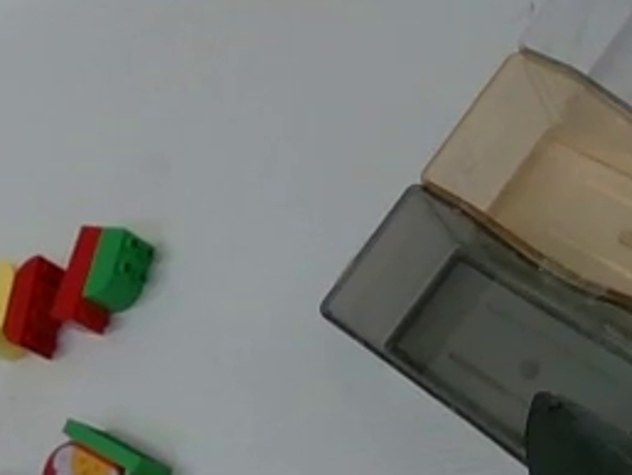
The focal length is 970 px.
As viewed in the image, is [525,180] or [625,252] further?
[525,180]

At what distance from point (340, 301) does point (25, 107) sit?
1.267ft

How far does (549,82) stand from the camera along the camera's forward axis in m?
0.48

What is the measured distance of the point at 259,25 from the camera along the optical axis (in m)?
0.67

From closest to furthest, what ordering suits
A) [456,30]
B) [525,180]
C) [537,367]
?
[537,367], [525,180], [456,30]

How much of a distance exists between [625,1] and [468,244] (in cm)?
14.3

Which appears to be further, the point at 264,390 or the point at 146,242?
the point at 146,242

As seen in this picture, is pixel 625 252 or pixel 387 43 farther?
pixel 387 43

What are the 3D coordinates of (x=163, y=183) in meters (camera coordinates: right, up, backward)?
(-0.102, 0.036, -0.647)

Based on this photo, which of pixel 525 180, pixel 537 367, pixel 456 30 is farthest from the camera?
pixel 456 30

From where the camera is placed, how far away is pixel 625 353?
1.513 ft

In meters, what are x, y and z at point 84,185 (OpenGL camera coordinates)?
(-0.164, 0.036, -0.681)

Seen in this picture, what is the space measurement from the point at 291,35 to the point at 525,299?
257mm

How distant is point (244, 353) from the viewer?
0.56m

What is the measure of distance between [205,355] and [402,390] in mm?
130

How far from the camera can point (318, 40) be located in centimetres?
63.5

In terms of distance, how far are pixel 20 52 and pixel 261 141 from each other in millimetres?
274

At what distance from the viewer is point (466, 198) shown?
0.50 metres

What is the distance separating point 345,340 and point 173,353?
0.12 metres

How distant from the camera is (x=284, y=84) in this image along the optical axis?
0.63 meters

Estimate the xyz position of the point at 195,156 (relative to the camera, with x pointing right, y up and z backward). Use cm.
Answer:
(-8.0, 5.3, -64.3)

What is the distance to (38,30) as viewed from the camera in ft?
2.57

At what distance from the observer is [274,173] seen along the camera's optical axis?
606mm
